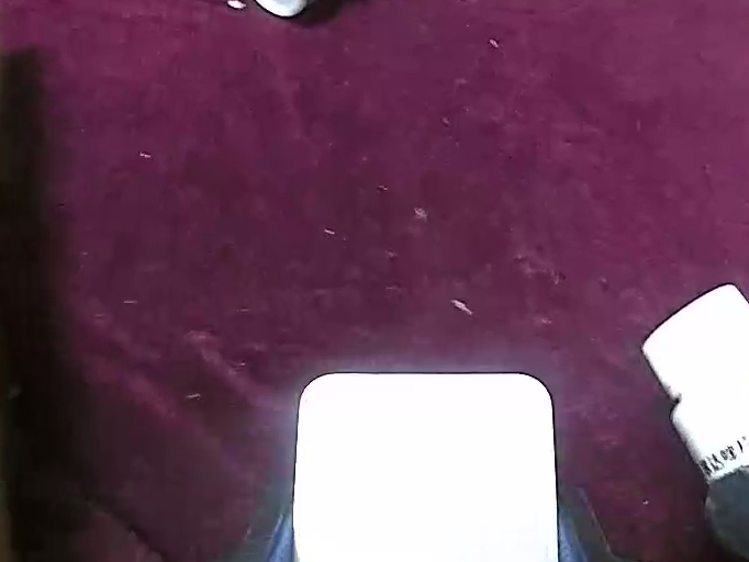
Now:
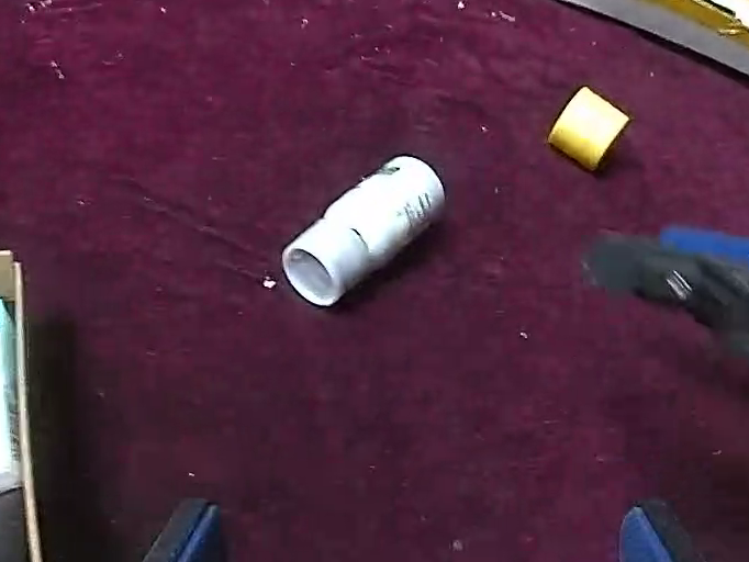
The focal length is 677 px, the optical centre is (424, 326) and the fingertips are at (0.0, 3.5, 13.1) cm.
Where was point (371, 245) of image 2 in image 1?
out of view
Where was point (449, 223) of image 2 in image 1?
out of view
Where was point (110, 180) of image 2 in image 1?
out of view
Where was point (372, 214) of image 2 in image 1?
out of view
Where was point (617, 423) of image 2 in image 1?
[593, 124]
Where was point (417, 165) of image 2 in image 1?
out of view
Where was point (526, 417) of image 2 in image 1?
[495, 111]
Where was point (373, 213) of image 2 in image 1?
out of view
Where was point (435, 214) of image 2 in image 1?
out of view
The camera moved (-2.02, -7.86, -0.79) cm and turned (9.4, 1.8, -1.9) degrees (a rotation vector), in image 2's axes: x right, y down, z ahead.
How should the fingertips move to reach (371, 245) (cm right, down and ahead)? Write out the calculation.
Same point in image 1: out of view, so can't triangulate
Depth by eye: about 27.7 cm
Right of the camera = (x - centre x) * depth / focal length = (371 - 424) * 27.7 / 677 = -2.2 cm
Down from the camera = (y - centre y) * depth / focal length = (245 - 326) * 27.7 / 677 = -3.3 cm
From the fingertips = (right, down, depth) - fingertips = (-2.2, -3.3, 27.7) - (0.0, 3.5, 13.1) = (-2.2, -6.8, 14.6) cm
If I closed now, would that point be between the fingertips? no
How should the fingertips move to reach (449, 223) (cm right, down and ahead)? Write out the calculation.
Same point in image 1: out of view, so can't triangulate
Depth by eye: about 33.2 cm
Right of the camera = (x - centre x) * depth / focal length = (449 - 424) * 33.2 / 677 = 1.2 cm
Down from the camera = (y - centre y) * depth / focal length = (223 - 326) * 33.2 / 677 = -5.1 cm
From the fingertips = (right, down, depth) - fingertips = (1.2, -5.1, 33.2) - (0.0, 3.5, 13.1) = (1.2, -8.6, 20.1) cm
If I closed now, would that point be between the fingertips? no
